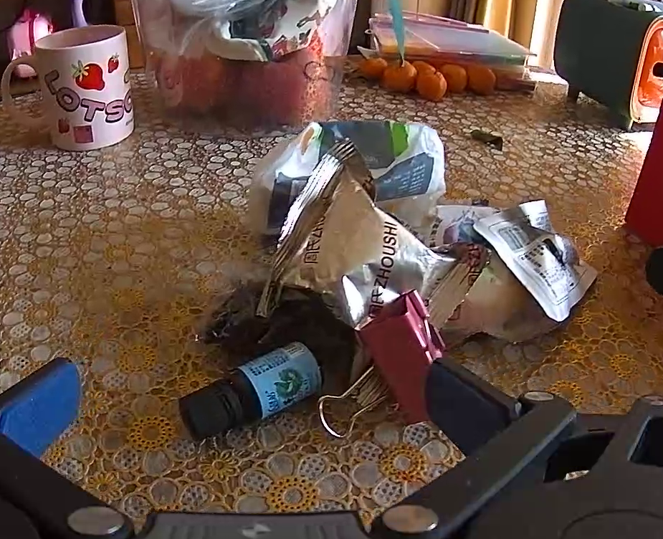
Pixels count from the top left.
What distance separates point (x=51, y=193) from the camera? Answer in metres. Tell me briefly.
The depth of point (x=51, y=193) is 0.360 m.
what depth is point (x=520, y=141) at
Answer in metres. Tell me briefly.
In camera coordinates, point (x=520, y=141) has a depth of 0.494 m.
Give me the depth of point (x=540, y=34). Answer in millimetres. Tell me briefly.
In this image, the depth of point (x=540, y=34) is roughly 1626 mm.
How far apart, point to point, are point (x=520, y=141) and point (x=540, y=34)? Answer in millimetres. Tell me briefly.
A string stretched from point (x=520, y=141) to point (x=540, y=34) would measure 1425 mm.
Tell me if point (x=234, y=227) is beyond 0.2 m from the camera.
Yes.
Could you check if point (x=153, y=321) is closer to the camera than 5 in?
No.
